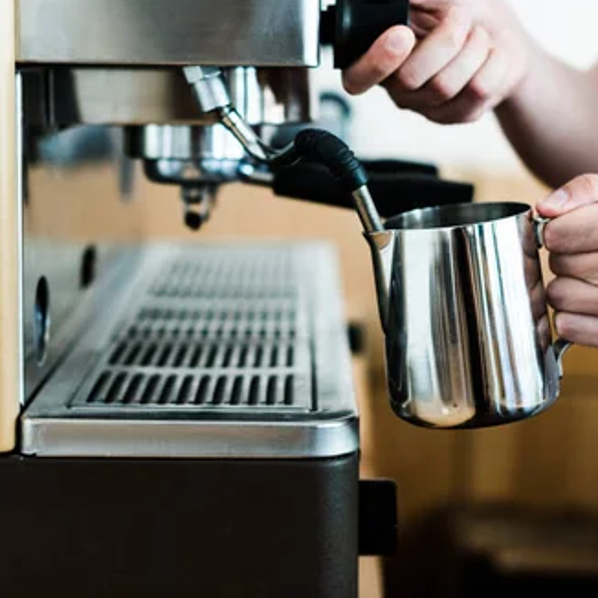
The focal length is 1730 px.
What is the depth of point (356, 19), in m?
0.94
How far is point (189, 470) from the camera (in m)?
0.89
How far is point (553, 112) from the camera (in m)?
1.21
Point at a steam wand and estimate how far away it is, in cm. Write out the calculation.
Position in the image: (290, 153)
Endpoints: (184, 72), (382, 221)
Span in pixels = √((382 - 184)² + (221 - 72)²) = 248 px
Actual span ≈ 12.5 cm
Distance = focal length · actual span / span in pixels = 1730 · 12.5 / 248 = 87.2 cm
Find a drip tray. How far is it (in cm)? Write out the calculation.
Position in the image: (202, 358)
Endpoints: (30, 402), (342, 332)
Span in pixels = √((342 - 30)² + (402 - 332)²) = 320 px
Actual span ≈ 19.3 cm
Distance = focal length · actual span / span in pixels = 1730 · 19.3 / 320 = 104.3 cm
